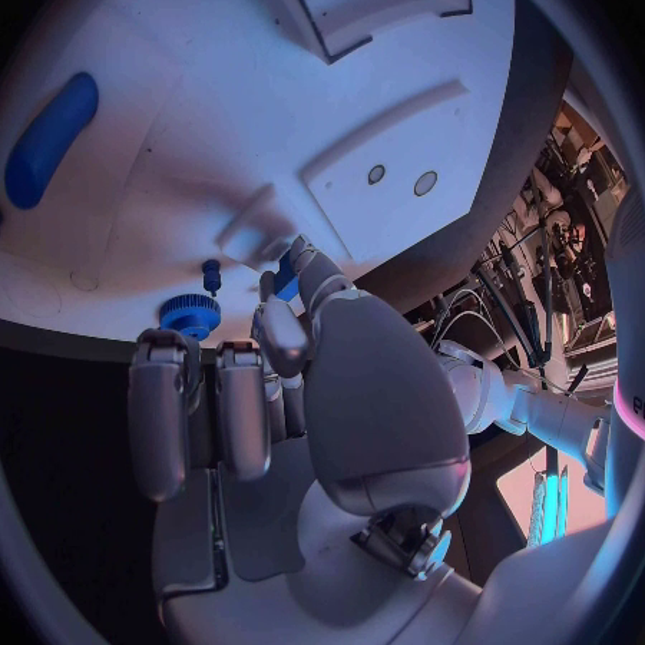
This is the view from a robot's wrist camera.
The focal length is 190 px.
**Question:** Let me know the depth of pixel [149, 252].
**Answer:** approximately 9.1cm

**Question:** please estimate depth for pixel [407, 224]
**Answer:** approximately 16.7cm

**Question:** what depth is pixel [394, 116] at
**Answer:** approximately 7.9cm

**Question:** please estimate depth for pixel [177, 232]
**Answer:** approximately 9.2cm

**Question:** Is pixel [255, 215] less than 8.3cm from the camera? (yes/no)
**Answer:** no

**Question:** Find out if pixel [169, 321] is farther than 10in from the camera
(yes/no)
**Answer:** no

